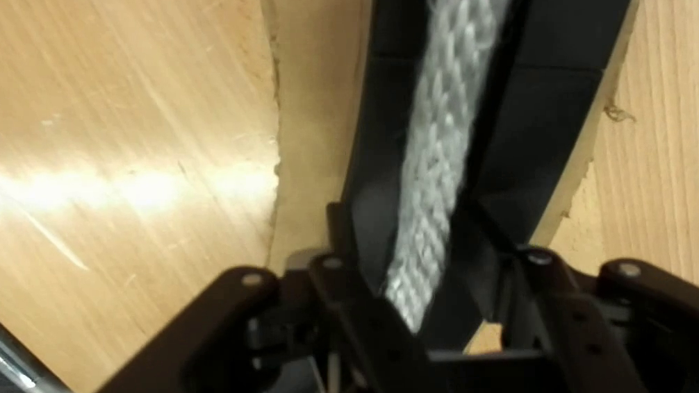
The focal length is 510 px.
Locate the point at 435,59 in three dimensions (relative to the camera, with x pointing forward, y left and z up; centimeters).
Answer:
(13.6, -2.2, 3.6)

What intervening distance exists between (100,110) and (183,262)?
87 mm

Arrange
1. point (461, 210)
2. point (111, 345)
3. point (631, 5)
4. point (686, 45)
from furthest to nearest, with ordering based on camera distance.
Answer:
point (111, 345), point (686, 45), point (461, 210), point (631, 5)

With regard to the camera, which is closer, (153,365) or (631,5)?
(153,365)

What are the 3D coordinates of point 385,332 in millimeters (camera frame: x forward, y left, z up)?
(92, -6, -25)

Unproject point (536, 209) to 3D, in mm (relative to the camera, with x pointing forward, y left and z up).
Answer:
(163, -59, -4)

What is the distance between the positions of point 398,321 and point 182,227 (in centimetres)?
18.5

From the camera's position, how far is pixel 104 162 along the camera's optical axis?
23.5 centimetres

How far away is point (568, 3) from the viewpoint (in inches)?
5.12

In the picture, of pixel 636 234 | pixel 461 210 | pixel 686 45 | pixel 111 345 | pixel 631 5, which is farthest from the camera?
pixel 111 345

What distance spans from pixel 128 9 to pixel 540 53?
155mm

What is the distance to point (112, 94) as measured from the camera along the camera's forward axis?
0.219 m

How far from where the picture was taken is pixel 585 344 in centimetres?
8.9

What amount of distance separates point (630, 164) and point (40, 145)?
270 mm

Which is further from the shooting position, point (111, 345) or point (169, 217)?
point (111, 345)

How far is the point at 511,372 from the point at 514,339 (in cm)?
4.3

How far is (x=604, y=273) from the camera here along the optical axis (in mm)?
127

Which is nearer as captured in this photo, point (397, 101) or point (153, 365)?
point (153, 365)

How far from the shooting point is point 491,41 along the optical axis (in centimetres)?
13.3

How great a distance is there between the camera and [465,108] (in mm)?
142

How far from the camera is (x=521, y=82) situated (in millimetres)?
141

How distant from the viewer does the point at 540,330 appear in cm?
10.2

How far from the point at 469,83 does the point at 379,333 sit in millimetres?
77
